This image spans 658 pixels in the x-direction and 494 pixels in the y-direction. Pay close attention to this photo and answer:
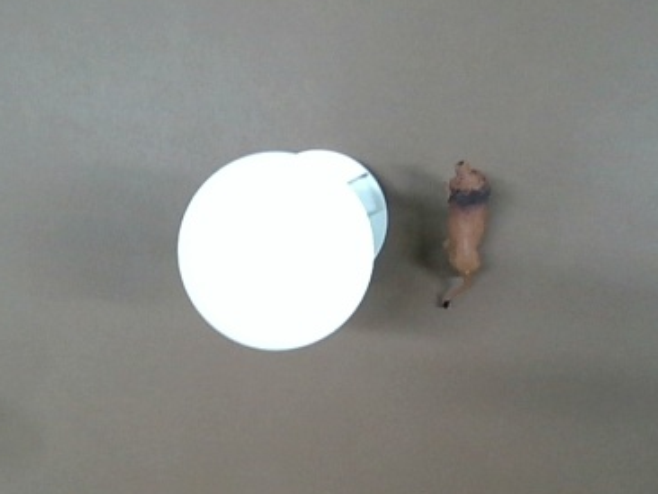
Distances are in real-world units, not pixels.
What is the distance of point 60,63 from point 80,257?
6.92 inches

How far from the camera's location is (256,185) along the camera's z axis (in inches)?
16.02

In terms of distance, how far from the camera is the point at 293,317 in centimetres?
41.3

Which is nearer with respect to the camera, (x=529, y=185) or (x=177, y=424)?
(x=529, y=185)

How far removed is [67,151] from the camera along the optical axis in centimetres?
64.3

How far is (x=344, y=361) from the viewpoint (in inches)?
25.46

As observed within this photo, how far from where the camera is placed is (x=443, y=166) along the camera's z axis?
0.622m

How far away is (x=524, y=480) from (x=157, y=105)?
1.595 feet

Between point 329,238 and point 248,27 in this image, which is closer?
point 329,238

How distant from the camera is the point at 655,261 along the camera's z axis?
24.34 inches

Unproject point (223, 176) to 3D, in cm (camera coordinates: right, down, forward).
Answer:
(-6.1, -4.0, 40.6)

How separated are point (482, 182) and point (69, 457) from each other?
1.553 feet

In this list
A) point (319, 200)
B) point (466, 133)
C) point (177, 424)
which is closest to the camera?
point (319, 200)

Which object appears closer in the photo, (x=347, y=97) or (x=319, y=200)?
(x=319, y=200)

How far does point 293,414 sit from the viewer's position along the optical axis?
65.5cm

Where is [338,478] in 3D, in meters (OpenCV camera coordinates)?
(0.010, 0.223, 0.658)

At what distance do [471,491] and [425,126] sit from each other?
0.344 meters

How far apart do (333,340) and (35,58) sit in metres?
0.372

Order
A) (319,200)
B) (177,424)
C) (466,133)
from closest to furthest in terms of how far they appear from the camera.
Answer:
(319,200), (466,133), (177,424)

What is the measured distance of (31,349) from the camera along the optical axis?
0.666 meters

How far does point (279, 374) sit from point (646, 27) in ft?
1.456

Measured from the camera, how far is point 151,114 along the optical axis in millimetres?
635

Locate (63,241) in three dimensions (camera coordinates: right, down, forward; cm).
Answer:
(-24.8, -0.5, 65.2)
